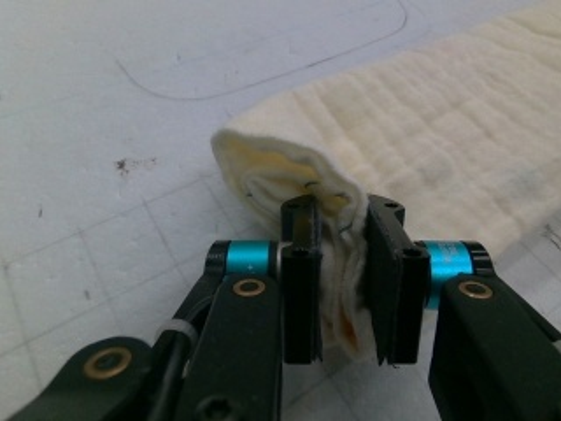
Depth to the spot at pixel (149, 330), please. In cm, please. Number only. 10
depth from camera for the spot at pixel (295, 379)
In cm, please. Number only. 10
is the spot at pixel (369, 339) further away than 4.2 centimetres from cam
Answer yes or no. Yes.
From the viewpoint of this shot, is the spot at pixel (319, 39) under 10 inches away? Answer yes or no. Yes.
